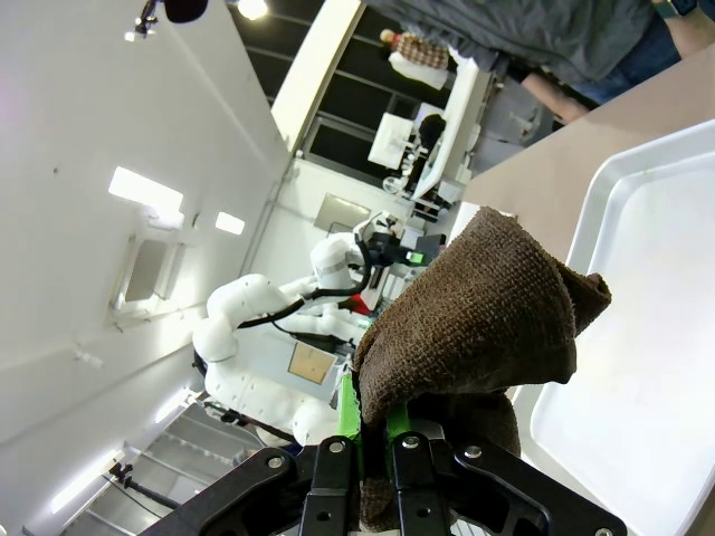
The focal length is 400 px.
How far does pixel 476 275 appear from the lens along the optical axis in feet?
0.36

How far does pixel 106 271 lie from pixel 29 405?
107.5cm

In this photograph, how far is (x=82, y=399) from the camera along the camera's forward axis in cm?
247.4

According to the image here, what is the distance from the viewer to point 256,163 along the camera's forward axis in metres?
4.71

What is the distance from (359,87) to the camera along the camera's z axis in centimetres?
591.5

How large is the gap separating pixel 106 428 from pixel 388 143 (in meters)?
4.75

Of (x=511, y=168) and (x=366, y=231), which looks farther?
(x=366, y=231)

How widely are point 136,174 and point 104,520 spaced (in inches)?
105.13

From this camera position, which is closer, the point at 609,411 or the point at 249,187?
the point at 609,411

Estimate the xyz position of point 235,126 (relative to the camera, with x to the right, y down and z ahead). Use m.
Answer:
(-1.199, -1.455, 3.687)

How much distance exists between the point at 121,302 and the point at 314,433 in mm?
2522

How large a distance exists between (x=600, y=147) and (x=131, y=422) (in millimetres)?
4288

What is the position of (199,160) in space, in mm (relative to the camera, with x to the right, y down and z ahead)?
(-1372, -1001, 3260)

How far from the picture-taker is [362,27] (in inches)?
225.15

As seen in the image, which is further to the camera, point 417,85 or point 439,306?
point 417,85

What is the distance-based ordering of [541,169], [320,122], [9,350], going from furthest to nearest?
[320,122] > [9,350] > [541,169]

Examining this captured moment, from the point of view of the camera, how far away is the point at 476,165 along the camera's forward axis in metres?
3.44

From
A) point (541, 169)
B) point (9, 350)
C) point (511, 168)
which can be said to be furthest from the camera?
point (9, 350)

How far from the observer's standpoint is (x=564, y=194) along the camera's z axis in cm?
56.0

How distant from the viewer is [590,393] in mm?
354

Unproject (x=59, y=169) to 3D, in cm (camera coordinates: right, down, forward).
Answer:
(-153.9, -55.2, 166.1)

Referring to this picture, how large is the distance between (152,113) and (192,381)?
3908 millimetres

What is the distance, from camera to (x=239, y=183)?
174.16 inches
